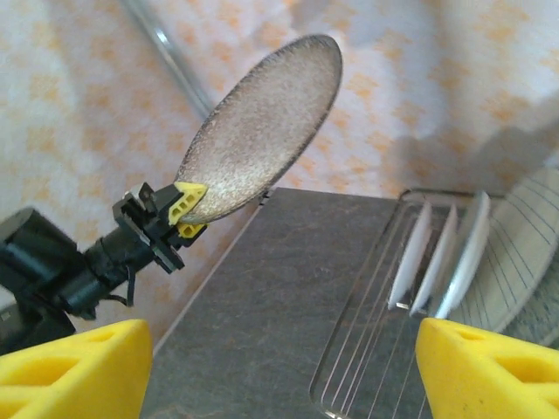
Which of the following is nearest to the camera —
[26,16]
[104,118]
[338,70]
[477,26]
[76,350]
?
[76,350]

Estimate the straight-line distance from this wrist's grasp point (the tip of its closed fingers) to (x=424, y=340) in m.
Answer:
0.037

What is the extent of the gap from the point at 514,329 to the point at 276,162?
0.304 m

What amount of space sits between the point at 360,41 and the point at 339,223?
393 millimetres

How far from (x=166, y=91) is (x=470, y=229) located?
27.68 inches

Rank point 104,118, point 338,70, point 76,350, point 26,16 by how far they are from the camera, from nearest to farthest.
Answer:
point 76,350
point 338,70
point 26,16
point 104,118

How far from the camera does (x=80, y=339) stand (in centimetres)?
7.7

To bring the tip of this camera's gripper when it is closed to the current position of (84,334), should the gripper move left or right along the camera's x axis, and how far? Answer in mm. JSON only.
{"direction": "left", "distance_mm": 48}

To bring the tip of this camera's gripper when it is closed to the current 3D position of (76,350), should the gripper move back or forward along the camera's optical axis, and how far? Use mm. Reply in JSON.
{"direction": "back", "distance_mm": 21}

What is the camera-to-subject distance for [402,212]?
0.729m

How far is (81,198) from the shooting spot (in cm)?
69.3

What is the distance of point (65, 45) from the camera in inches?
25.19

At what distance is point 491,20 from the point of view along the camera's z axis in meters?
0.426

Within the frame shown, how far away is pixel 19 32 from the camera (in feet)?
1.930

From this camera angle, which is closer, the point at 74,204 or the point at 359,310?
the point at 359,310

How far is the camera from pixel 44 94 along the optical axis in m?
0.625

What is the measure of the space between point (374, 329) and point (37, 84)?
2.440 feet

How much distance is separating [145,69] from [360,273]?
0.641 meters

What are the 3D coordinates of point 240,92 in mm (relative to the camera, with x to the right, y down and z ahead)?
(-60, -162, 486)

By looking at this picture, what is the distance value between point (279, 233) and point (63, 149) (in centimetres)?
49.7

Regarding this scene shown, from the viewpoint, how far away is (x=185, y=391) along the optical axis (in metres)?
0.666

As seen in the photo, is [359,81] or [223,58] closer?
[359,81]

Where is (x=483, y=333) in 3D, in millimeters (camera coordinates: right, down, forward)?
(47, 30, 80)

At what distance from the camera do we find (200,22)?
2.248 ft

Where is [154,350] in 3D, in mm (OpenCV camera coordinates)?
(-295, 330, 777)

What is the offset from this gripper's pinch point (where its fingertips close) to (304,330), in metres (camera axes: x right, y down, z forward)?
(0.040, 0.198, 0.549)
